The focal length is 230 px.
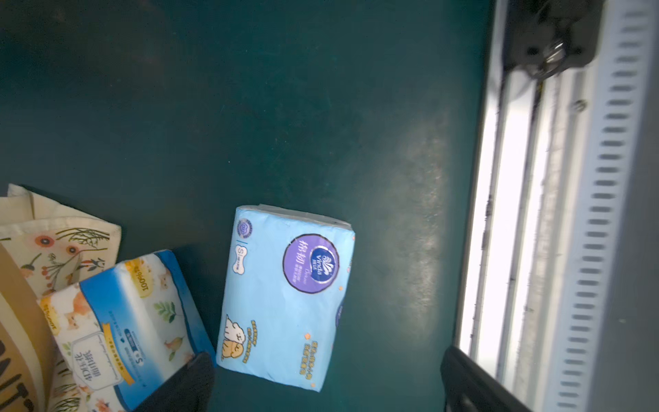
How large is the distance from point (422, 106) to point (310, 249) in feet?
0.555

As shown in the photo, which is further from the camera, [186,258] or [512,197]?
[186,258]

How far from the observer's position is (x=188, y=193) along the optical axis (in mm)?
250

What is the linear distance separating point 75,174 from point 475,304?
0.456 m

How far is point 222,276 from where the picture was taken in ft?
0.838

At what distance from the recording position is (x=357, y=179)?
0.235 meters

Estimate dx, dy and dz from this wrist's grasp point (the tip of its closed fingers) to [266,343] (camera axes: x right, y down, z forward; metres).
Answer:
(-0.050, 0.049, 0.099)

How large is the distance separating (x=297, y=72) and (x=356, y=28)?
68 millimetres

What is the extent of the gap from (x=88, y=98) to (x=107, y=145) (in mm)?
51

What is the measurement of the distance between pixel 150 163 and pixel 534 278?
1.362ft

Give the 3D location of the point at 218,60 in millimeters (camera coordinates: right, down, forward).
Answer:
(-110, -149, 235)

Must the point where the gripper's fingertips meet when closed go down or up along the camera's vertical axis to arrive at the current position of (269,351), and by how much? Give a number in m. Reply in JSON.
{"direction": "down", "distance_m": 0.056}

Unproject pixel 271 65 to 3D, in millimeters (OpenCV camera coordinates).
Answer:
(-55, -142, 232)

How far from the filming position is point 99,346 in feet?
0.627

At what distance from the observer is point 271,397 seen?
0.264 m

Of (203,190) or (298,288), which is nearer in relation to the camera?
(298,288)

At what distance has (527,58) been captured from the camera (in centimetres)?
20.4

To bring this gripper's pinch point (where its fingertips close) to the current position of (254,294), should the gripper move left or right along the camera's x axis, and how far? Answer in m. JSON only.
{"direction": "left", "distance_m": 0.059}

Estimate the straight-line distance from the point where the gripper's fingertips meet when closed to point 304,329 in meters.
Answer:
0.103

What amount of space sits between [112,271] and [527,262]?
37.7cm

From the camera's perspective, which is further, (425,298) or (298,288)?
(425,298)

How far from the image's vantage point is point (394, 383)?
252mm

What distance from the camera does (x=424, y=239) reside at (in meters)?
0.236

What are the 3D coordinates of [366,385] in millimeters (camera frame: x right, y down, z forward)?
(45, 174, 255)

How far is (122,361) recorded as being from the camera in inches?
7.51
